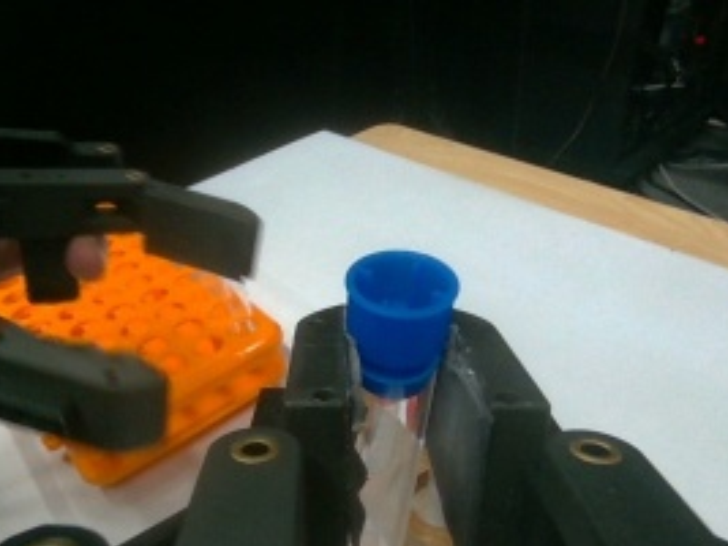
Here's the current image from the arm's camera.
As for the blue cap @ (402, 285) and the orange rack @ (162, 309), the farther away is the orange rack.
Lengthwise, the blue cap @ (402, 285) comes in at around two centimetres.
